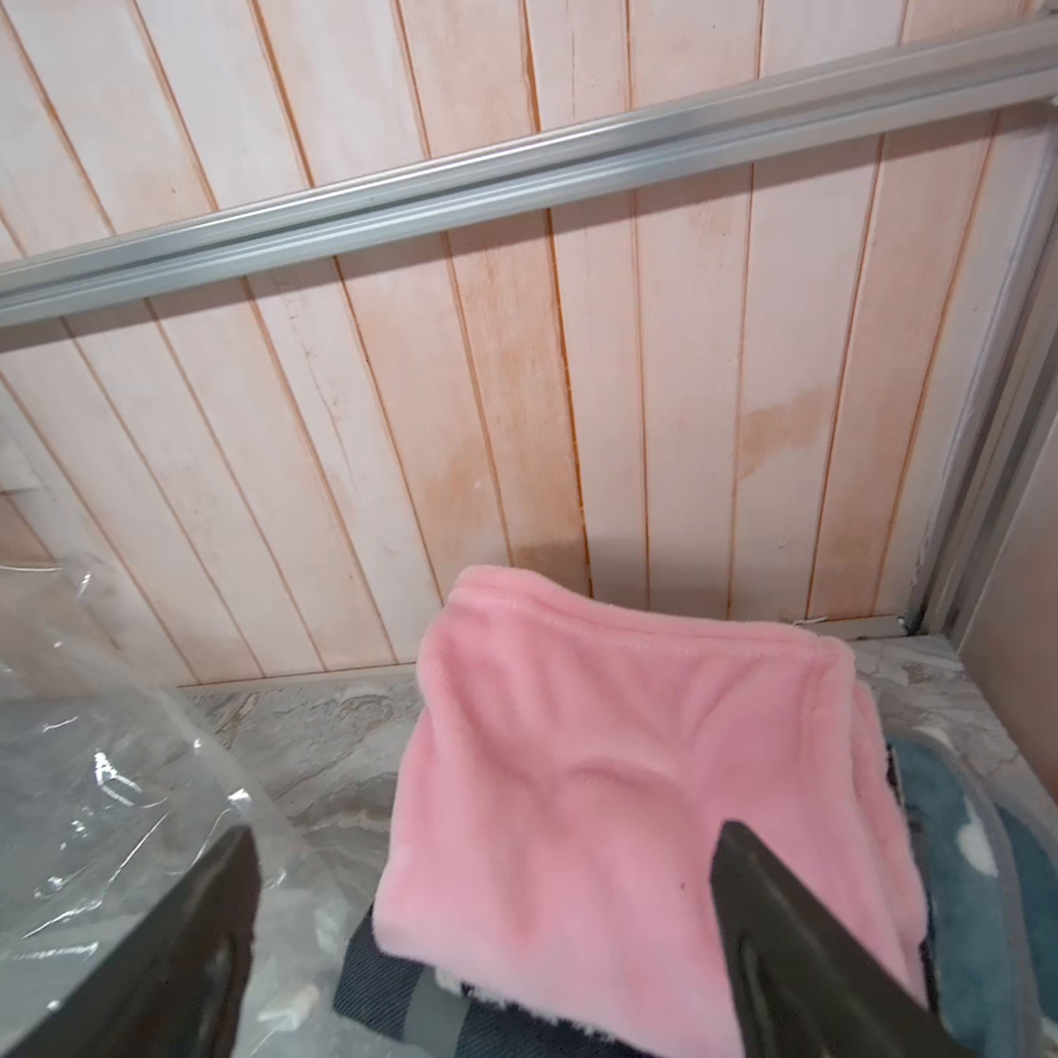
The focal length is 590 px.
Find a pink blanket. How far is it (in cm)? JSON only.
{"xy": [609, 729], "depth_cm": 32.0}
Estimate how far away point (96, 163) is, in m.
0.356
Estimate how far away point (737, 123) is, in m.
0.306
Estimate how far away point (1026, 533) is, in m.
0.390
